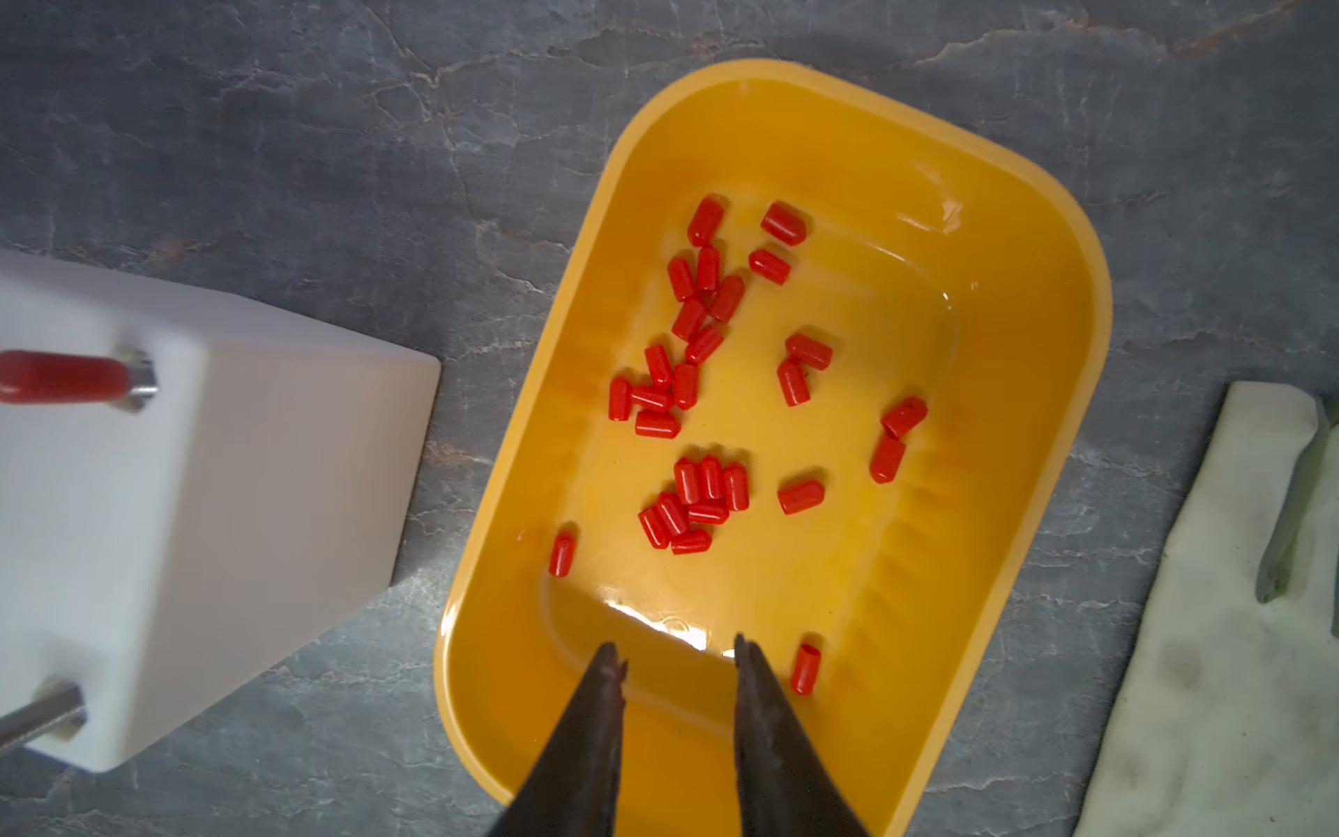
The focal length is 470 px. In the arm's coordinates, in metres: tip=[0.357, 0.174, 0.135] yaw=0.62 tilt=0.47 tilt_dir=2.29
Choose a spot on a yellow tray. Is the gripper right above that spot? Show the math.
Yellow tray: at (1051, 217)
Spot straight below the gripper: (688, 531)
Gap right in the picture ~ 0.115 m
Gap up in the picture ~ 0.107 m
Picture right, in the arm's axes = (cos(yaw), sin(yaw)) = (cos(0.62), sin(0.62)) = (0.814, 0.581)
Picture up, in the arm's axes = (-sin(yaw), cos(yaw)) = (-0.581, 0.814)
Move = gap right * picture right + gap up * picture up = 0.115 * (0.814, 0.581) + 0.107 * (-0.581, 0.814) = (0.031, 0.154) m
Target = tip + move = (0.357, 0.174) + (0.031, 0.154) = (0.388, 0.328) m
Length of the move = sqrt(0.031**2 + 0.154**2) = 0.157 m
Lined up (within 0.02 m)? 0.157 >= 0.02, so no
